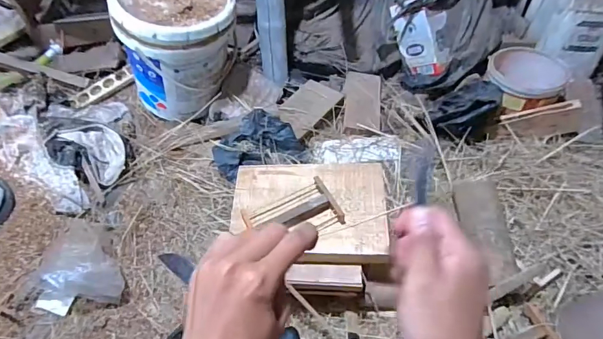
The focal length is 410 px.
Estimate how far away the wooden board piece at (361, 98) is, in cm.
120.4
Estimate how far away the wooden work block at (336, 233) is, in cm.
79.2
